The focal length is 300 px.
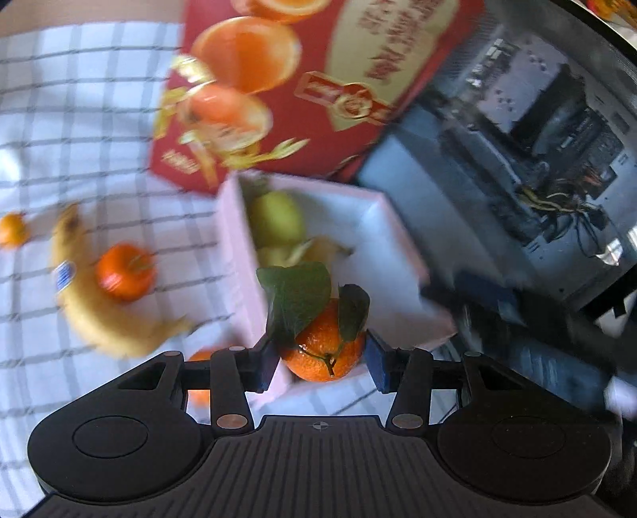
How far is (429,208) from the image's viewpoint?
1.119 feet

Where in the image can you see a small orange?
[12,233]

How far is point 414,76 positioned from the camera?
262 mm

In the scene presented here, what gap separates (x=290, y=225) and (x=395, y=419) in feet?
0.72

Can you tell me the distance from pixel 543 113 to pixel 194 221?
392 millimetres

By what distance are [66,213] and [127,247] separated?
0.08 meters

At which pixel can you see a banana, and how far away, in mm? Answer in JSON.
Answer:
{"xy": [80, 295], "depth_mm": 159}

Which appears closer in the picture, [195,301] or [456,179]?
[195,301]

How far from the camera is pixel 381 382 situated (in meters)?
0.10

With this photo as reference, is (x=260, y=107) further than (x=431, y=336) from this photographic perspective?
No

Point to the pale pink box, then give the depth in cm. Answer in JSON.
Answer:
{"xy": [235, 255], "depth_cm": 24.6}

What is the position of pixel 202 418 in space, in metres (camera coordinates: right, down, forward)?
(-0.087, 0.114, 0.187)

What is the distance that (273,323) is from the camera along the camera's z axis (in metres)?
0.13

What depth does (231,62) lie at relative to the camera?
0.658 ft

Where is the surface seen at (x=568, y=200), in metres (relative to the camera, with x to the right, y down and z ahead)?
(0.271, -0.068, 0.240)

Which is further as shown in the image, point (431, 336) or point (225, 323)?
point (431, 336)

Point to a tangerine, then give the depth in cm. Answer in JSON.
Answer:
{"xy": [126, 271], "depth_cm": 18.6}

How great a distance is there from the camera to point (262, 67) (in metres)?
0.21

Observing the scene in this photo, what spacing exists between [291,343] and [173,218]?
218mm

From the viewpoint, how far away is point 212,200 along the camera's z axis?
1.020 ft

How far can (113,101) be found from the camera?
233mm
